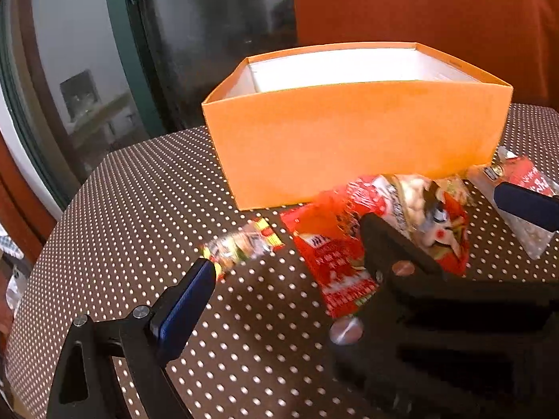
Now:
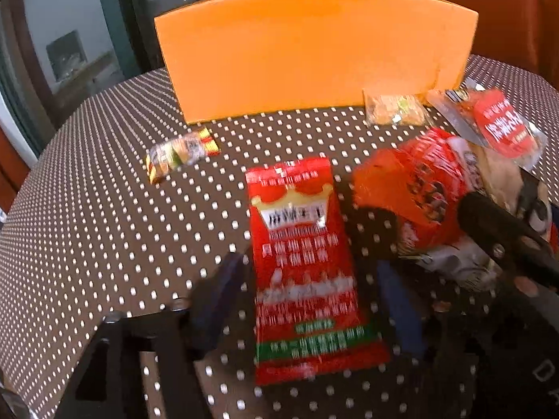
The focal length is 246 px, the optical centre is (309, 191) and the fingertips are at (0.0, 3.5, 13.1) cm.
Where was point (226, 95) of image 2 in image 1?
[281, 184]
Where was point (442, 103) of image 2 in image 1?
[479, 180]
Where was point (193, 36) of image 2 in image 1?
[247, 127]
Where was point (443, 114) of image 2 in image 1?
[482, 193]
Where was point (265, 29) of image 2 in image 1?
[323, 123]
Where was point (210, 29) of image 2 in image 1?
[265, 121]
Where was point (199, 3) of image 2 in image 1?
[251, 92]
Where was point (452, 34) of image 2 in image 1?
[490, 112]
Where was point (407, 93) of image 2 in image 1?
[450, 172]
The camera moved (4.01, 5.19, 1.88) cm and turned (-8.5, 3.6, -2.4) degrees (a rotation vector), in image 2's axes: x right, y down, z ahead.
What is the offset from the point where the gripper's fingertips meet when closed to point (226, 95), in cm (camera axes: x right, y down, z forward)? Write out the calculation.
Same point in image 1: (281, 184)
Lens distortion: too large to triangulate
Depth by eye ≈ 22.4 cm
Right of the camera ≈ -8.3 cm
Down from the camera ≈ -9.7 cm
Offset = (right, down, depth) − fingertips = (-8.3, -9.7, 22.4) − (0.0, 3.5, 13.1) = (-8.3, -13.2, 9.3) cm
Would closing now pinch that exact spot? no
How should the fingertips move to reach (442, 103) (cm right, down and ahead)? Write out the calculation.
Same point in image 1: (479, 180)
Lens distortion: too large to triangulate
Depth by eye ≈ 20.5 cm
Right of the camera ≈ 13.1 cm
Down from the camera ≈ -8.7 cm
Offset = (right, down, depth) − fingertips = (13.1, -8.7, 20.5) − (0.0, 3.5, 13.1) = (13.1, -12.2, 7.4) cm
Would closing now pinch that exact spot? no
